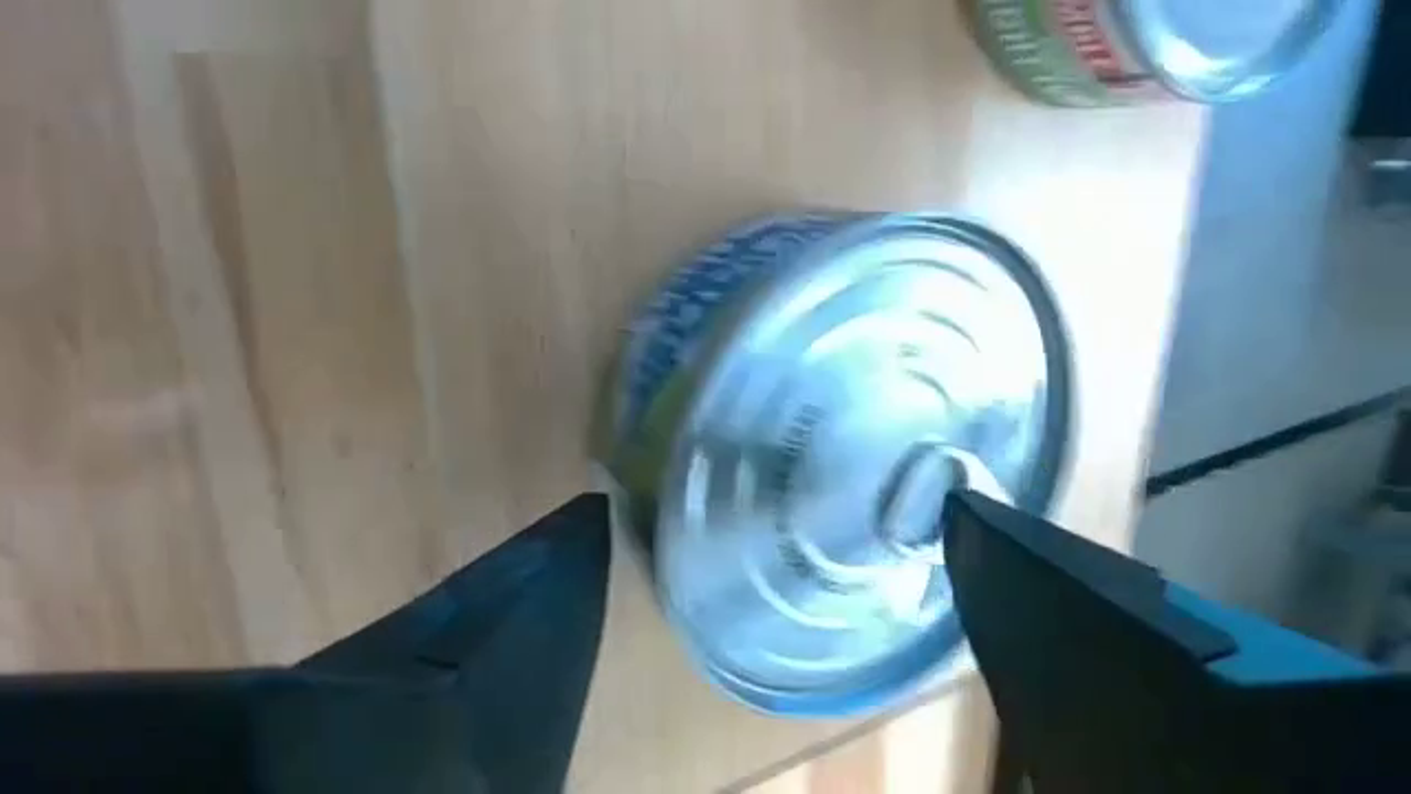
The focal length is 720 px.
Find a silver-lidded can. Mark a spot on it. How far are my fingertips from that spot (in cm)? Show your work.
Where the fingertips would meet: at (789, 519), depth ≈ 10.9 cm
Silver-lidded can: at (845, 387), depth ≈ 11.6 cm
Forward = object depth - fingertip depth = 11.6 - 10.9 = 0.7 cm
Right of the fingertips ≈ 1.0 cm
Down from the fingertips ≈ -2.0 cm
Distance = √(forward² + right² + down²) = √(0.7² + 1.0² + (-2.0)²) = 2.3 cm
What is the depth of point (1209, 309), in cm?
190.4
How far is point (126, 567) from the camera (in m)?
0.134
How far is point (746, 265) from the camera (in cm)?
11.9
